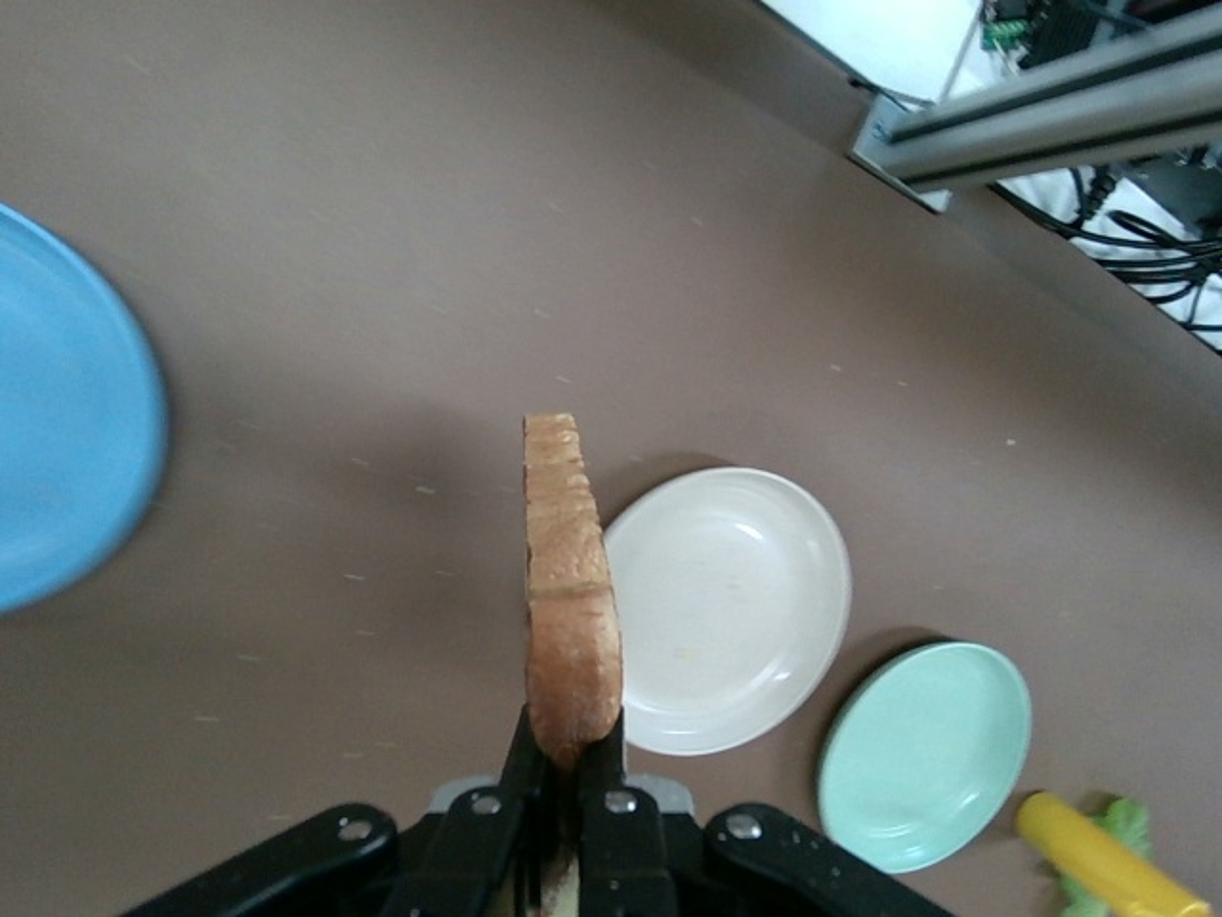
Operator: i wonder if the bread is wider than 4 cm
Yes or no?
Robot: no
